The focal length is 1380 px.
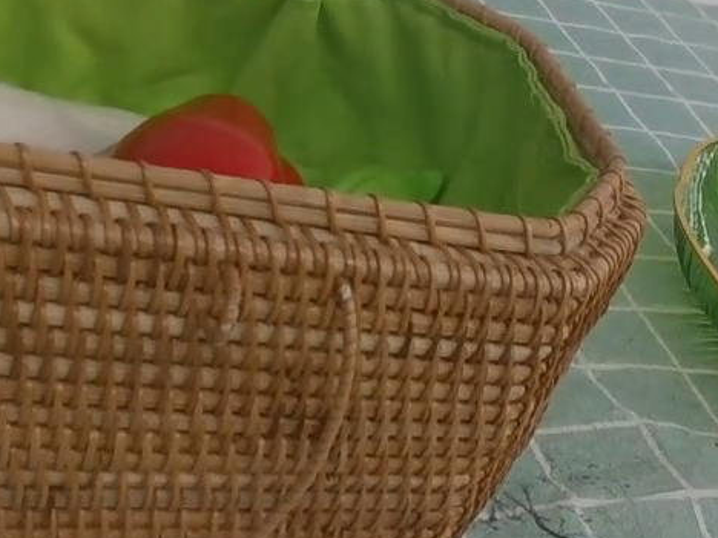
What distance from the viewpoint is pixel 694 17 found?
2.985 feet

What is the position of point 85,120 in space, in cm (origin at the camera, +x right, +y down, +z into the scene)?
(-8.1, -4.4, 41.4)

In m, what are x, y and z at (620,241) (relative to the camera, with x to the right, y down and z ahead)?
(0.071, -0.007, 0.379)

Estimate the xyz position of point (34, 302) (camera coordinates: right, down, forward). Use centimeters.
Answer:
(-7.2, 0.8, 31.0)

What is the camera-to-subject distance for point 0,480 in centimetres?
33.6

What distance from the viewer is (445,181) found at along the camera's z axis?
45.8 cm

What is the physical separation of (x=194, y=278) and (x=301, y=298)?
2.7cm

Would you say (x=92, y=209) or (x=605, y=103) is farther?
(x=605, y=103)

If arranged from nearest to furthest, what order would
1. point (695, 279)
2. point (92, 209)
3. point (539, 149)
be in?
point (92, 209) → point (539, 149) → point (695, 279)

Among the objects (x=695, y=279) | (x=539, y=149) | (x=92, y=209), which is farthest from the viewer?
(x=695, y=279)

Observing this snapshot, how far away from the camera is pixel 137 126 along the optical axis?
404 mm

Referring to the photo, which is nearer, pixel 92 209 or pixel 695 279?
pixel 92 209

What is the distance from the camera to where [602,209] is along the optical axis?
37.7 cm

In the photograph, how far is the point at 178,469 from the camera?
352mm

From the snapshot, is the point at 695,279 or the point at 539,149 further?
the point at 695,279

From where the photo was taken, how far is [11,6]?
43.6 cm

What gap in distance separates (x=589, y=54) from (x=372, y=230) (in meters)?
0.496

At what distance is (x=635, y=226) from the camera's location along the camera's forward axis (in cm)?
39.1

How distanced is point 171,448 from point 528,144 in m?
0.153

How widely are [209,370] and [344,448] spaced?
50mm

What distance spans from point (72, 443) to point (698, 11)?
0.690m

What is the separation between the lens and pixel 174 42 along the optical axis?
0.454 meters

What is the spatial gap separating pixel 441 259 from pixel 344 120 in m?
0.144
